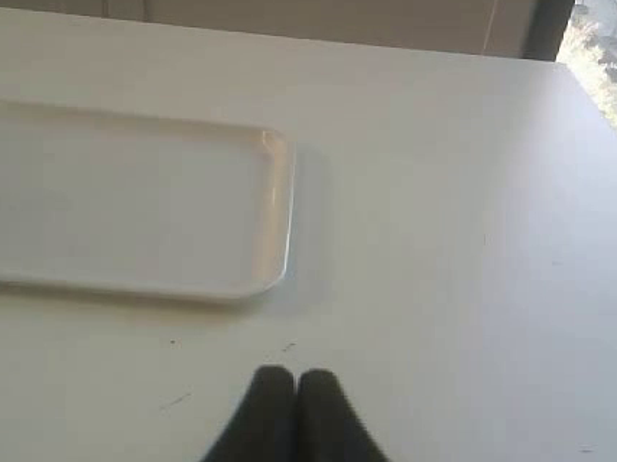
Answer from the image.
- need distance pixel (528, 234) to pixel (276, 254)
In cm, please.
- about 15.7 centimeters
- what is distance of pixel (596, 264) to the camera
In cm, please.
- about 41.9 centimeters
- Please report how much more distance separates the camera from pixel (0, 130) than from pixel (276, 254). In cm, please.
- about 10.7 centimeters
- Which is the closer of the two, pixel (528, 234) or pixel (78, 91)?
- pixel (528, 234)
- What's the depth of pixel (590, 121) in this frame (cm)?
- about 58.7 centimeters
